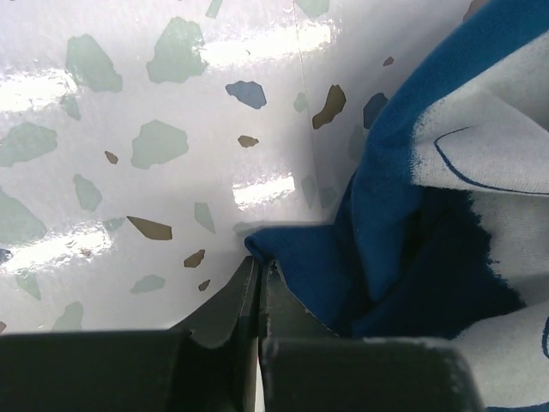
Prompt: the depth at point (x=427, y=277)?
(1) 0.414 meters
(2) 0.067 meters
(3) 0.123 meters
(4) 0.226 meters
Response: (3) 0.123 meters

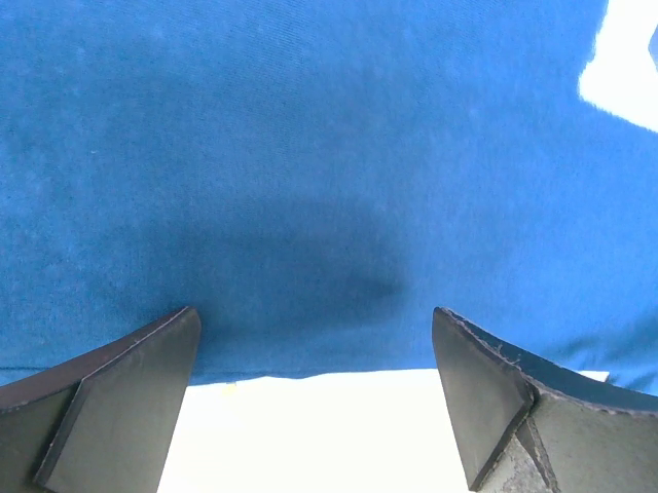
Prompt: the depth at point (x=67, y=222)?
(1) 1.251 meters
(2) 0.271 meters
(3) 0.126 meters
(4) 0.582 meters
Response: (3) 0.126 meters

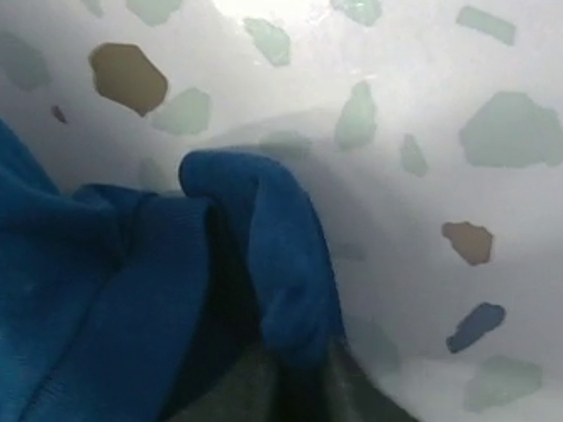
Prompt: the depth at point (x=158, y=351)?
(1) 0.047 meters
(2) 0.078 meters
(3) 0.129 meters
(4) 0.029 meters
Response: (3) 0.129 meters

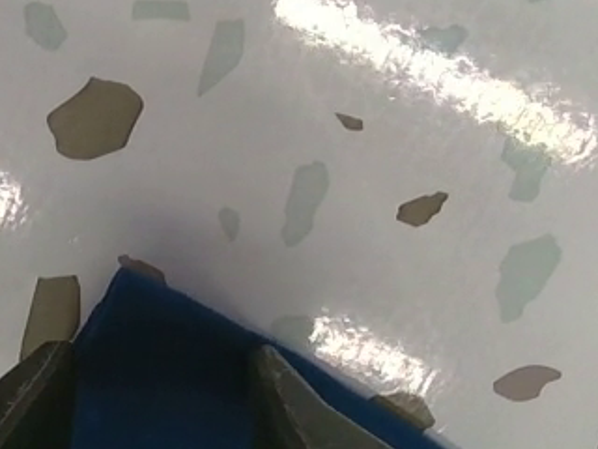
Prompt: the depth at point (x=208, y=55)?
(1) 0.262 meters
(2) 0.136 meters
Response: (2) 0.136 meters

